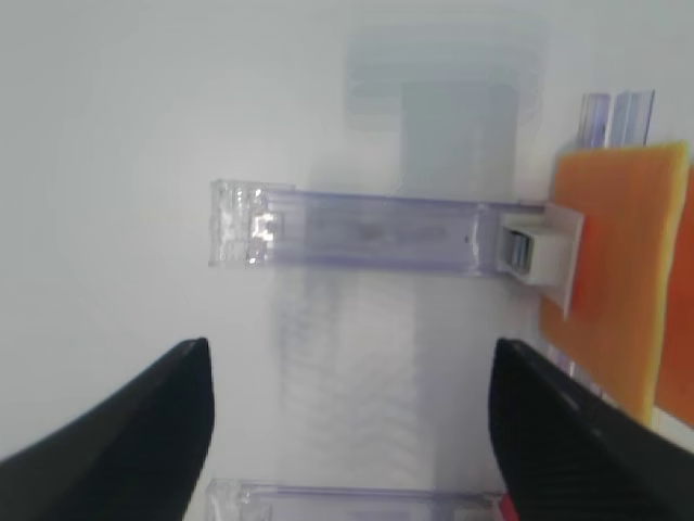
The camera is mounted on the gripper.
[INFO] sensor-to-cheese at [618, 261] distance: 17.6 cm
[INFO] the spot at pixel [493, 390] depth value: 11.6 cm
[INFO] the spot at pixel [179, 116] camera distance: 24.3 cm
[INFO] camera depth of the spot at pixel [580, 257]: 20.4 cm
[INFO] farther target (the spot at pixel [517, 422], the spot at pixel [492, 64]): the spot at pixel [492, 64]
